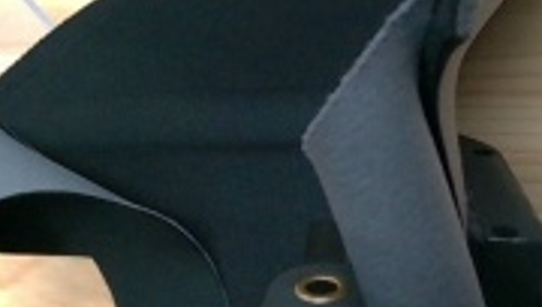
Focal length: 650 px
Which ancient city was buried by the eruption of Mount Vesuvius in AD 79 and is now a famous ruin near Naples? Pompeii
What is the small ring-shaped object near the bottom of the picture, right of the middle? A metal eyelet
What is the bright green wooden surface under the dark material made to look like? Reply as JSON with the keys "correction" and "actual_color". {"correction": "The wooden surface is not bright green.", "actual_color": "light tan"}
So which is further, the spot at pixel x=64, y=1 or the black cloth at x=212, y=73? The spot at pixel x=64, y=1
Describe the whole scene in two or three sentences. A close-up shows dark, fabric-like material spread over a light wooden surface, with parts of it folded or curled to show a greyer side. A brass-coloured ring sits in a dark piece near the bottom, and another dark object is partly visible at the right edge.
